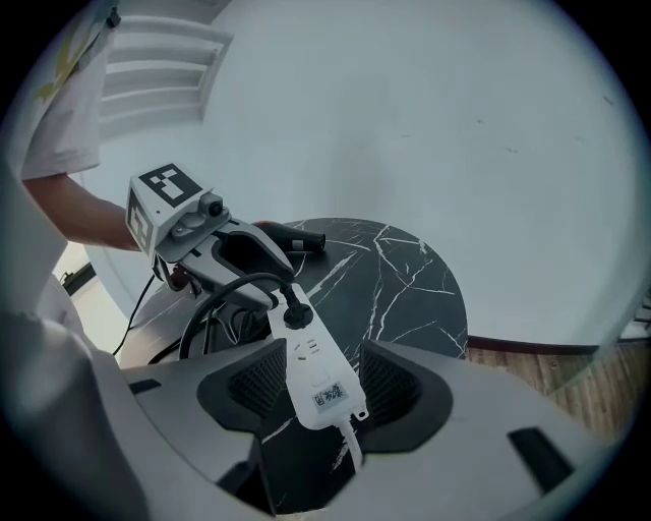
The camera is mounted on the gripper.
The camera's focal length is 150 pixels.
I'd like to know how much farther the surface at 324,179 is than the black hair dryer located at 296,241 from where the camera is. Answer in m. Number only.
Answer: 0.239
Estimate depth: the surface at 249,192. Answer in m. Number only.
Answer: 0.798
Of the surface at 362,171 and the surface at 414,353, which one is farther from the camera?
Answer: surface at 362,171
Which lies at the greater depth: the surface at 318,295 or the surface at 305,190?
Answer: surface at 305,190
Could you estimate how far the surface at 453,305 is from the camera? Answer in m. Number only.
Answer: 0.173
